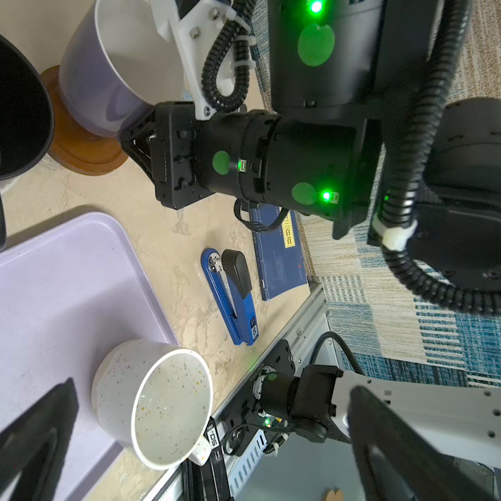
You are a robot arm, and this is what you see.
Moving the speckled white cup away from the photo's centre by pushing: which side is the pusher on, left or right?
Right
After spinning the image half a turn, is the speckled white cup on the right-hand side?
Yes
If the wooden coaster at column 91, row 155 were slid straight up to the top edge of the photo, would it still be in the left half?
Yes
